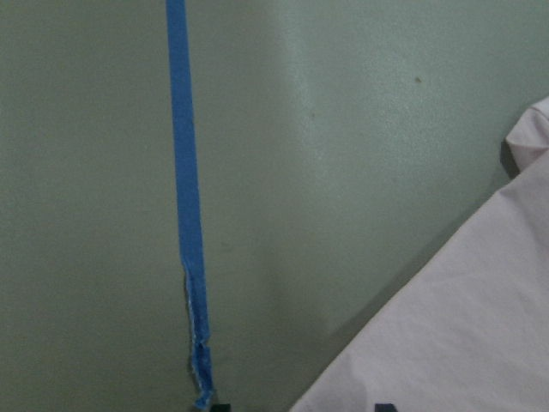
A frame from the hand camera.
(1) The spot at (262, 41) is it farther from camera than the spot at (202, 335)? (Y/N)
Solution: Y
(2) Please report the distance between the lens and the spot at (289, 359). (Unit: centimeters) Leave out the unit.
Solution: 17
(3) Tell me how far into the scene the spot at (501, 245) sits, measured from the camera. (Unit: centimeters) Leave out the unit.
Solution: 19
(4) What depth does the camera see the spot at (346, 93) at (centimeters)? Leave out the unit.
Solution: 20
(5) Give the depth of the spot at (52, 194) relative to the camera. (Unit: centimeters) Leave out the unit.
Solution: 18
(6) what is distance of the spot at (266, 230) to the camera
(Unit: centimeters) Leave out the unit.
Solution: 18
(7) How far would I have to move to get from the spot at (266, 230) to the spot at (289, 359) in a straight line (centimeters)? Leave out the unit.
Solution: 6
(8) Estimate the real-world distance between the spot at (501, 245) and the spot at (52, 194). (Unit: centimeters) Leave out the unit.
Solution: 21
